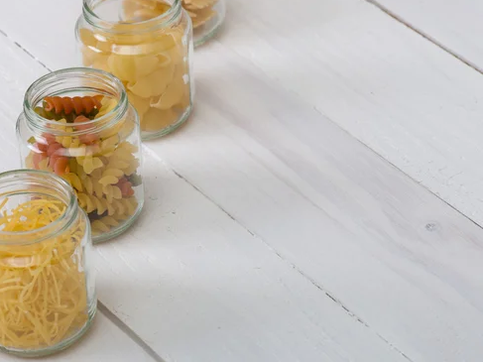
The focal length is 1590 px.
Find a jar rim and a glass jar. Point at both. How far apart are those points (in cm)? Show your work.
Jar rim: pixel (19, 236), depth ≈ 74.1 cm
Glass jar: pixel (28, 263), depth ≈ 74.3 cm
Difference across the image ≈ 1.3 cm
Depth difference = 74.3 − 74.1 = 0.2 cm
Total distance = √(difference across the image² + depth difference²) = √(1.3² + 0.2²) = 1.3 cm
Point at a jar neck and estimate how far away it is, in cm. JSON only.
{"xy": [15, 196], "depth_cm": 78.6}
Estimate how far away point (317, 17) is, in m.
0.984
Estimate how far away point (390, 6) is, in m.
0.991
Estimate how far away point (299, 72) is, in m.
0.939
